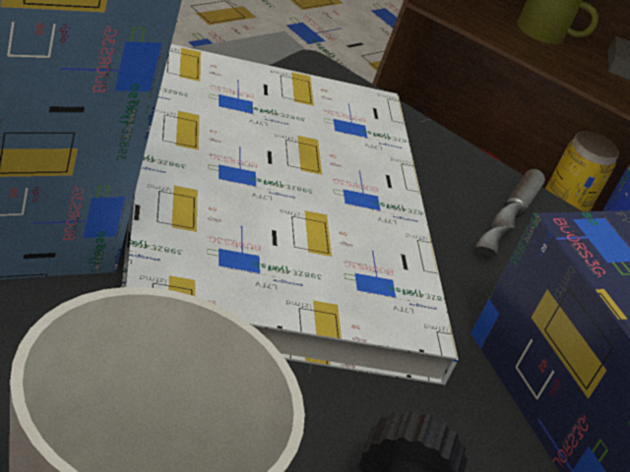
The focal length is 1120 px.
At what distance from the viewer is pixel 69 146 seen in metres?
0.428

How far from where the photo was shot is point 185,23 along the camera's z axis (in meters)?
2.595

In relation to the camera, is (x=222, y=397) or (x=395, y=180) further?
(x=395, y=180)

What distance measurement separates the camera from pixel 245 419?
0.331 metres

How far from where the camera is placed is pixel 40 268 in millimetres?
465

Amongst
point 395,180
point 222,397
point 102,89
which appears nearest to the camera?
point 222,397

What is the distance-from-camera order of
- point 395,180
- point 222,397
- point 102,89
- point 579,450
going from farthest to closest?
point 395,180
point 579,450
point 102,89
point 222,397

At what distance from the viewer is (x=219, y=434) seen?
341 millimetres

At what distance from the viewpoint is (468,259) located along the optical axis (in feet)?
1.863

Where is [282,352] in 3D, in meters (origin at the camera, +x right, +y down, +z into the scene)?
(-0.014, 0.049, 0.474)

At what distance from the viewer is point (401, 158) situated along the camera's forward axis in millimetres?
590

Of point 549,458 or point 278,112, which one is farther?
point 278,112

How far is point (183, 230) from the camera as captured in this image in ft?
1.617

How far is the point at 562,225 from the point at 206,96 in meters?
0.204

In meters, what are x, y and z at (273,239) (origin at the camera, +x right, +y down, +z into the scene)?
(-0.019, 0.002, 0.506)

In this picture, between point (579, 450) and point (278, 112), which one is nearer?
point (579, 450)

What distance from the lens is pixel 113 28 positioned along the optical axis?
1.315 feet

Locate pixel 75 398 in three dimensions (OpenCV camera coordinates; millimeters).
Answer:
(-71, 48, 334)

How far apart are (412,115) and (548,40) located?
1165 millimetres

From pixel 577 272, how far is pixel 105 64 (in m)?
0.203

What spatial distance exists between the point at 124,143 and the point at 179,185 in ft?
0.265

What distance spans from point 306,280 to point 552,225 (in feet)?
0.354

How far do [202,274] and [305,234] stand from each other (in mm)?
63
